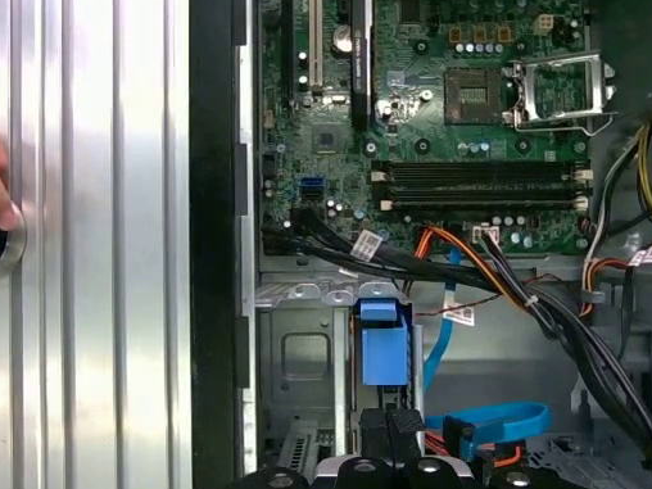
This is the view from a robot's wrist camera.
Based on this photo, what's the distance between the motherboard at (448, 78) and point (276, 171)? Reply in plain English. Answer: I'd say 14.4cm.
